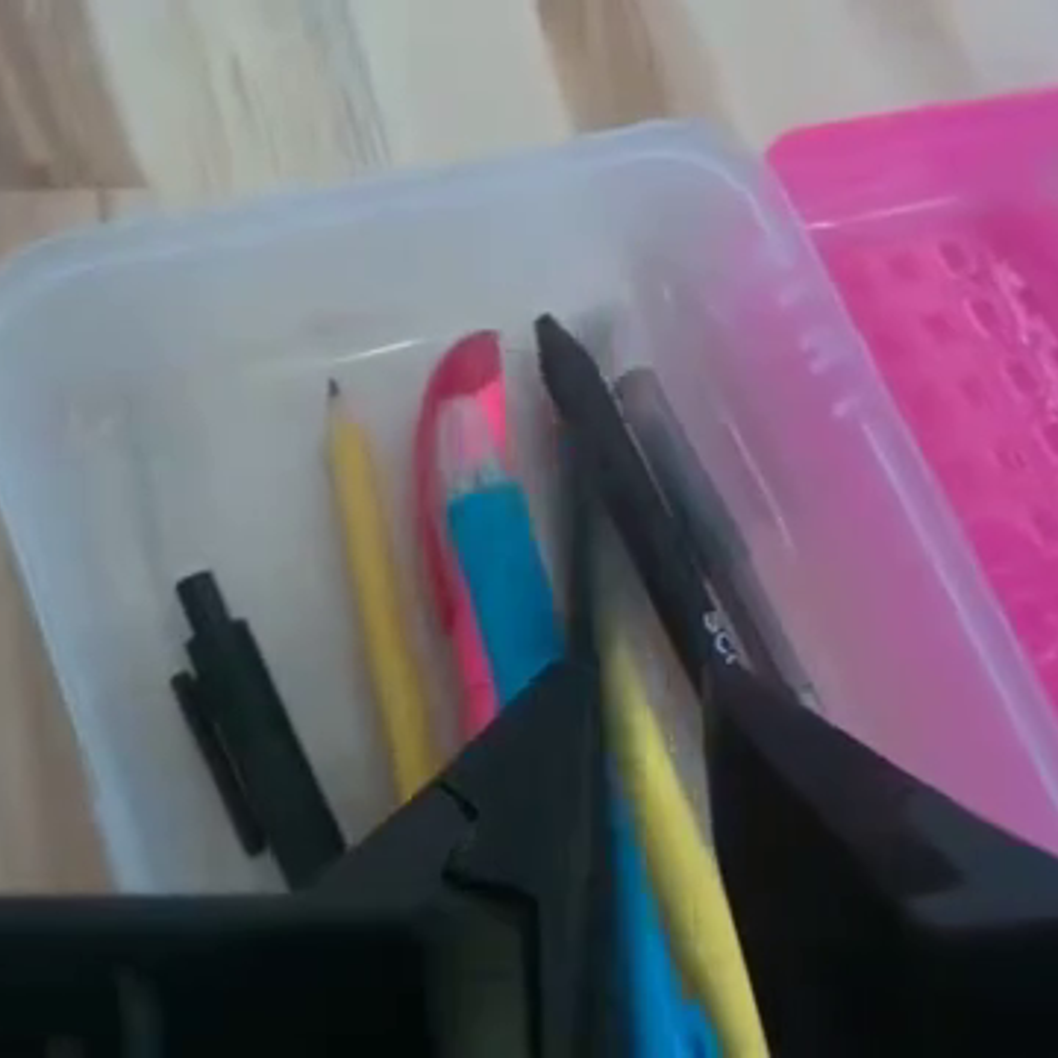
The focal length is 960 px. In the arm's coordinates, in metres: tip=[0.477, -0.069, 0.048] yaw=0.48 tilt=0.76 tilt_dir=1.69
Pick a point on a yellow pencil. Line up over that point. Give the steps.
Yellow pencil: at (648, 794)
Where the gripper would land: (508, 756)
Gap right in the picture ≈ 0.019 m
Gap up in the picture ≈ -0.007 m
Picture right, in the arm's axes = (cos(yaw), sin(yaw)) = (cos(0.48), sin(0.48)) = (0.887, 0.462)
Picture up, in the arm's axes = (-sin(yaw), cos(yaw)) = (-0.462, 0.887)
Move = gap right × picture right + gap up × picture up = 0.019 × (0.887, 0.462) + (-0.007) × (-0.462, 0.887) = (0.020, 0.003) m
Target = tip + move = (0.477, -0.069) + (0.020, 0.003) = (0.497, -0.066) m
Distance to move = √(0.020² + 0.003²) = 0.02022 m
Already lined up (within 0.02 m)? 0.02022 ≥ 0.02, so no
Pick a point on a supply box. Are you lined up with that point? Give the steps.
Supply box: at (86, 354)
Where the gripper would land: (508, 756)
Gap right in the picture ≈ -0.072 m
Gap up in the picture ≈ 0.054 m
Picture right, in the arm's axes = (cos(yaw), sin(yaw)) = (cos(0.48), sin(0.48)) = (0.887, 0.462)
Picture up, in the arm's axes = (-sin(yaw), cos(yaw)) = (-0.462, 0.887)
Move = gap right × picture right + gap up × picture up = -0.072 × (0.887, 0.462) + 0.054 × (-0.462, 0.887) = (-0.089, 0.015) m
Target = tip + move = (0.477, -0.069) + (-0.089, 0.015) = (0.388, -0.054) m
Distance to move = √((-0.089)² + 0.015²) = 0.090 m
Lined up (within 0.02 m)? 0.090 ≥ 0.02, so no
